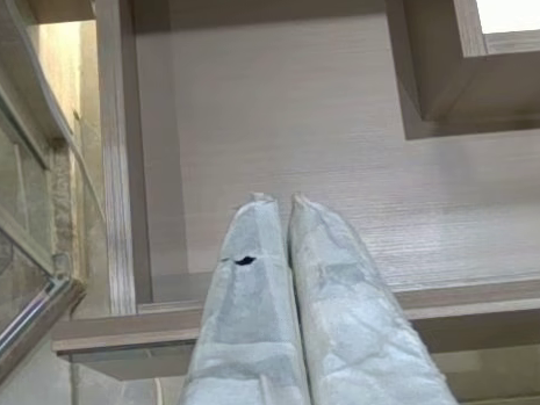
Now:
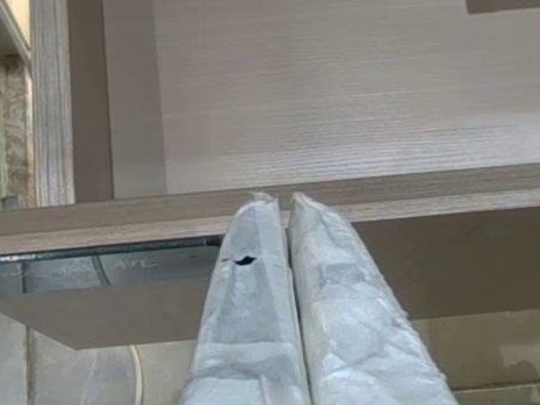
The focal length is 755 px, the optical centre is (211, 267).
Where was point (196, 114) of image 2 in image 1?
[209, 214]
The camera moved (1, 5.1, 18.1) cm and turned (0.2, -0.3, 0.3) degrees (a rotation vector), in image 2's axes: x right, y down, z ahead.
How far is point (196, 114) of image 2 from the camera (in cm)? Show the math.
In image 1: (209, 214)
Lens distortion: small
Corrected for the turn = (209, 214) rotated by (-0.2, 0.3, -0.3) degrees = (213, 217)
Disparity in y = 217 - 114 = 103 px
Pixels from centre = 217 - 267 = -50 px
Depth = (focal length × move down - pixels from centre × move ahead) / disparity = (755 × 5.1 - (-50) × 18.1) / 103 = (3850.5 - (-905)) / 103 = 4755.5 / 103 = 46.2 cm
